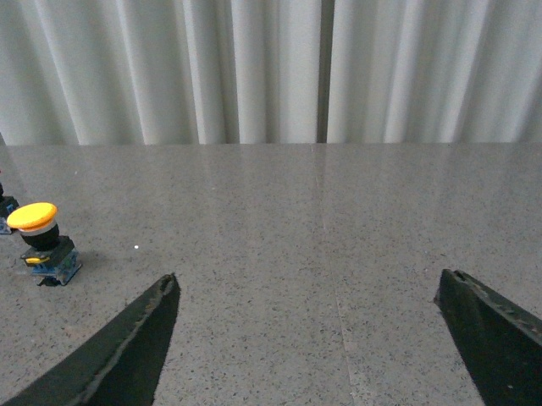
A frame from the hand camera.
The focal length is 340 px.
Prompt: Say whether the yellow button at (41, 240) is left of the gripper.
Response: yes

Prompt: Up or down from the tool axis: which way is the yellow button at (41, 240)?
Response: down

